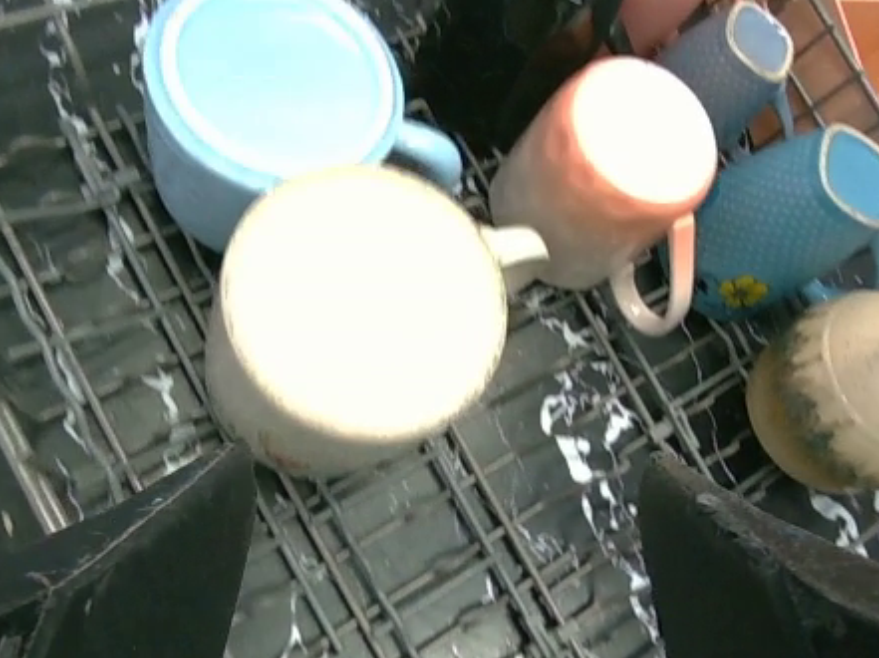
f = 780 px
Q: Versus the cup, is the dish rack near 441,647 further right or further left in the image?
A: Right.
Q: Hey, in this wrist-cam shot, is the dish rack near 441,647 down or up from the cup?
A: Down.
